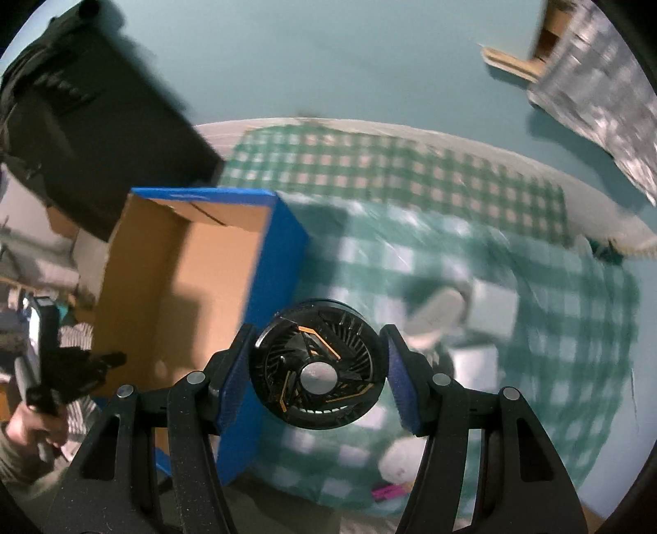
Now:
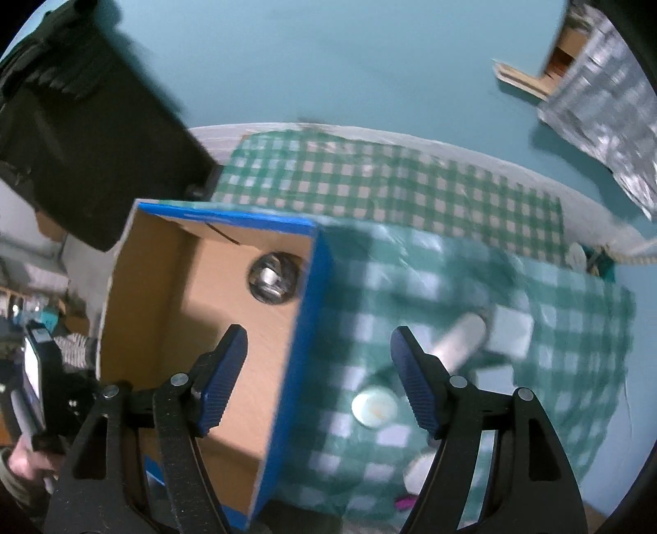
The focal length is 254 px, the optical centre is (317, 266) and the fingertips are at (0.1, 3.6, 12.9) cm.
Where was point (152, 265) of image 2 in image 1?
[145, 248]
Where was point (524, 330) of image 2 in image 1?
[510, 309]
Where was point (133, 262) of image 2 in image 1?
[127, 245]
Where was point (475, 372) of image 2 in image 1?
[453, 351]
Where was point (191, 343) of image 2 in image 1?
[180, 324]
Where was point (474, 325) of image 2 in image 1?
[452, 300]
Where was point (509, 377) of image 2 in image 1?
[493, 359]
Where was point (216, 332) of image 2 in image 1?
[201, 311]
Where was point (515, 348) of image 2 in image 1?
[499, 327]
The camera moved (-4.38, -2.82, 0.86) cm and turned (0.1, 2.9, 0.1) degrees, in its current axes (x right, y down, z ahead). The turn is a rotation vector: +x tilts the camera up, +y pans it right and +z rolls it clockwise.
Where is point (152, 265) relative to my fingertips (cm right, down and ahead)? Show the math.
Match in image 1: (145, 248)
Lens distortion: too large to triangulate
Depth ≈ 28.2 cm
Right of the camera ≈ -21.8 cm
Down from the camera ≈ -0.1 cm
From the fingertips = (right, down, depth) − fingertips = (-21.8, -0.1, 28.2) − (0.1, 3.6, 12.9) = (-21.9, -3.7, 15.3) cm
Would the fingertips close on that exact spot? no
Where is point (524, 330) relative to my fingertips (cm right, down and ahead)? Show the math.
Match in image 1: (510, 309)
Lens distortion: too large to triangulate
Depth ≈ 20.9 cm
Right of the camera ≈ 23.5 cm
Down from the camera ≈ 7.3 cm
From the fingertips = (right, down, depth) − fingertips = (23.5, 7.3, 20.9) − (0.1, 3.6, 12.9) = (23.4, 3.7, 8.0) cm
Would the fingertips close on that exact spot? no
